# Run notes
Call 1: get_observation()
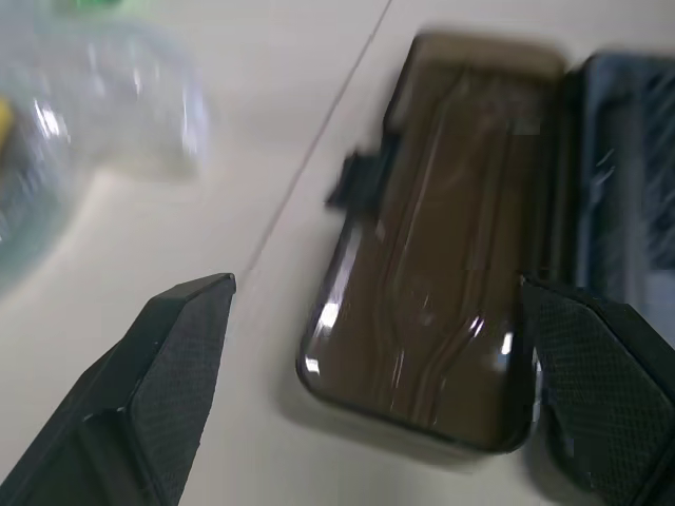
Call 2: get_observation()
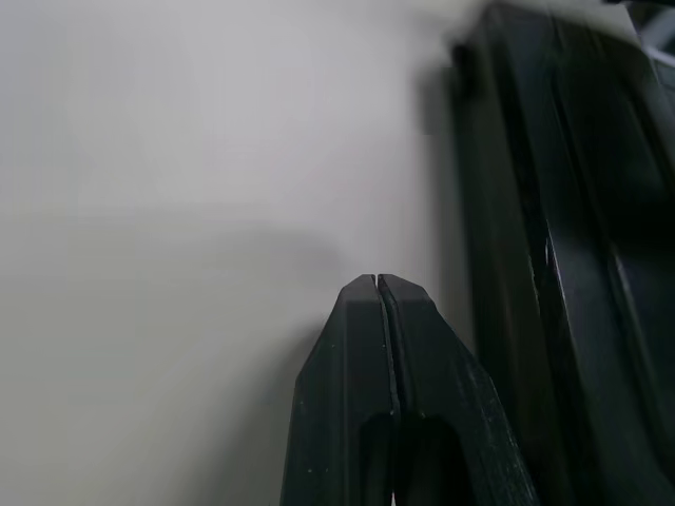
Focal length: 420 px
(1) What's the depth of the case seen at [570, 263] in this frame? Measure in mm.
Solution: That's 98 millimetres.
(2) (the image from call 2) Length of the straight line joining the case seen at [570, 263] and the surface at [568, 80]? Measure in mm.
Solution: Looks like 72 millimetres.
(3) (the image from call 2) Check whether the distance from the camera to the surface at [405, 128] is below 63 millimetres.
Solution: no
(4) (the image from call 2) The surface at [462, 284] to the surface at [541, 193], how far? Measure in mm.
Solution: Approximately 35 millimetres.
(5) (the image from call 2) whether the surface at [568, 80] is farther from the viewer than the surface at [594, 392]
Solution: yes
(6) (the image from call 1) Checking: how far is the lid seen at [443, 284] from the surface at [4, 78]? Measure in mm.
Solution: Close to 232 millimetres.
